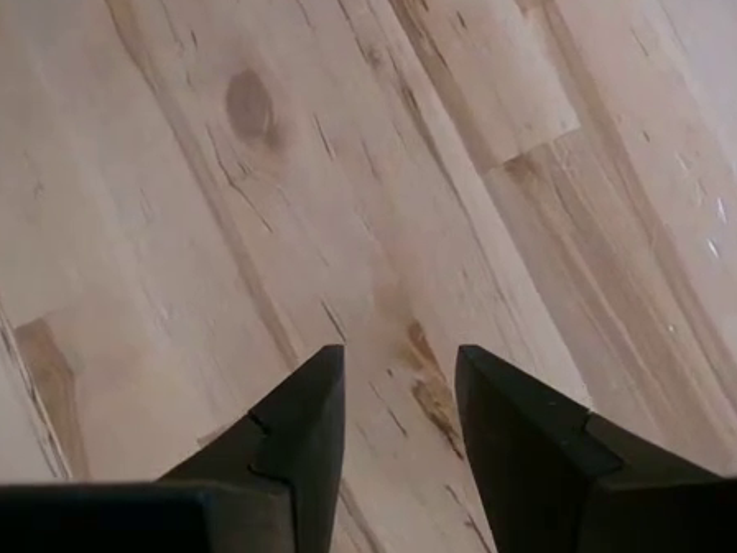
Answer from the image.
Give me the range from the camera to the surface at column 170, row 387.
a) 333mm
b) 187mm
b) 187mm
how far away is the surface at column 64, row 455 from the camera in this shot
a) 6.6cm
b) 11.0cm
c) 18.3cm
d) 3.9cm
c) 18.3cm
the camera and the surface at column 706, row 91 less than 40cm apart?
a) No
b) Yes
b) Yes
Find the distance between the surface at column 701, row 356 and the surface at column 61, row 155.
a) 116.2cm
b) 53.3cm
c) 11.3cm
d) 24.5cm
d) 24.5cm
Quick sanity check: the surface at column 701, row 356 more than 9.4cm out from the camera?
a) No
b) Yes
b) Yes
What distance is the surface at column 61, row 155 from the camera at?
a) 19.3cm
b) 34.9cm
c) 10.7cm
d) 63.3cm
a) 19.3cm
